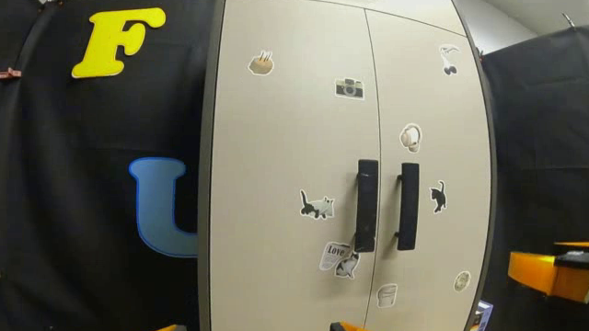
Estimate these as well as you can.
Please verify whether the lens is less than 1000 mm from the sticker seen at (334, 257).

yep

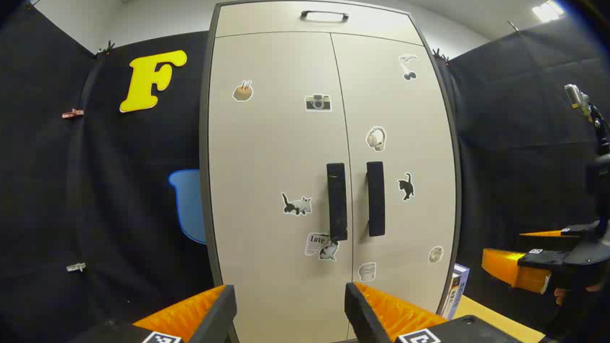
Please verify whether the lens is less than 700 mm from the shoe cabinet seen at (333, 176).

yep

